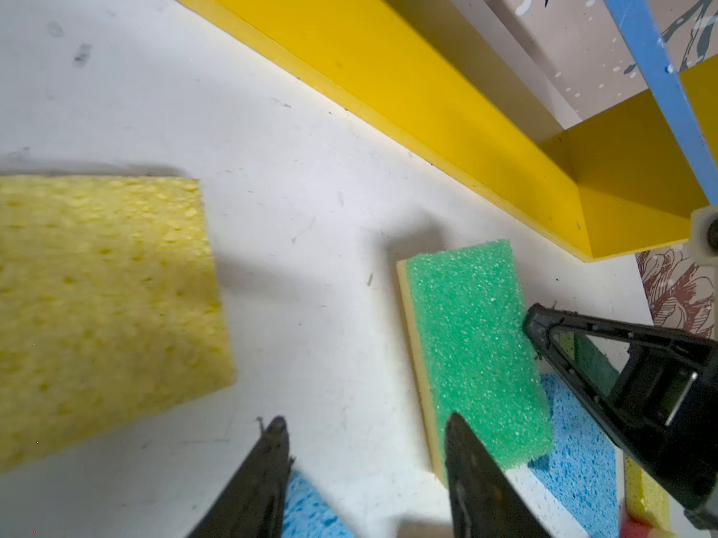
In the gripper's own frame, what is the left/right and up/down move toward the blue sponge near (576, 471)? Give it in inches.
right by 6.6 and down by 6.9
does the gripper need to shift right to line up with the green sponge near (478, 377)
Yes.
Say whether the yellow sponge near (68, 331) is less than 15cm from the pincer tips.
Yes.
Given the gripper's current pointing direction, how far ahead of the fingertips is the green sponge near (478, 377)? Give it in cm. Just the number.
6.5
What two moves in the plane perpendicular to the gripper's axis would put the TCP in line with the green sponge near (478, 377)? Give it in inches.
right by 2.5 and down by 2.1
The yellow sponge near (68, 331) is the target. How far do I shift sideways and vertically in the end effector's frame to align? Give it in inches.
left by 3.4 and up by 0.9
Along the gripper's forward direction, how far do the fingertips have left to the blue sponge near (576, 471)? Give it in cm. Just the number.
8.9
